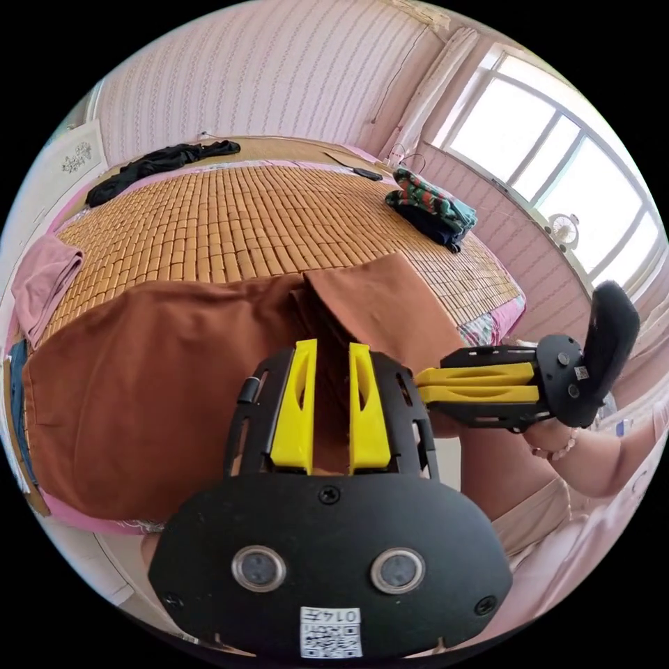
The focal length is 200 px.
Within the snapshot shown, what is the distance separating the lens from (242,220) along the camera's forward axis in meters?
0.369

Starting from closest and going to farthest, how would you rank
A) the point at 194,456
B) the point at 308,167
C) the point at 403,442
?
1. the point at 403,442
2. the point at 194,456
3. the point at 308,167

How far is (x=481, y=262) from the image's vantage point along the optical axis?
28.15 inches

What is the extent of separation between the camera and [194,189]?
39.6cm

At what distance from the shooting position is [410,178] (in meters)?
0.542

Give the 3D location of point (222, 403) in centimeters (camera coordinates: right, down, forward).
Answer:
(-12.0, 6.7, 17.9)

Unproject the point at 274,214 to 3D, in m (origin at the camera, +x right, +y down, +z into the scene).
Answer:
(-0.156, -0.313, 0.415)

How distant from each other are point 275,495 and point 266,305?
0.249 metres

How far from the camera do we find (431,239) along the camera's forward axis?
613mm

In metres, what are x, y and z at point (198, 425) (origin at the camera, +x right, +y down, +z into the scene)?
(-0.142, 0.087, 0.160)

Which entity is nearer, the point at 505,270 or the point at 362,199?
the point at 362,199

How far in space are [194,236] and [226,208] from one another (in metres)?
0.142

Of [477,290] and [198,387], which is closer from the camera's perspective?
[198,387]

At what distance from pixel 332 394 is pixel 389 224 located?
59.2 cm

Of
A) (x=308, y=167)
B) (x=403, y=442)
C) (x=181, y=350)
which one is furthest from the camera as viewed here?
(x=308, y=167)

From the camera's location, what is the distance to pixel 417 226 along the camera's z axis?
62.2 cm

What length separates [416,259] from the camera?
19.29 inches

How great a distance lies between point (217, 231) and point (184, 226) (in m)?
0.092

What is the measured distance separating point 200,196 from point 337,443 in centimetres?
68.7

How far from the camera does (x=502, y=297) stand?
612 mm

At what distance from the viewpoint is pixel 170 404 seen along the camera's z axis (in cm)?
15.7

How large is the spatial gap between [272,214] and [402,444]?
528 mm

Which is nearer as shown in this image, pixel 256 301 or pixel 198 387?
pixel 198 387
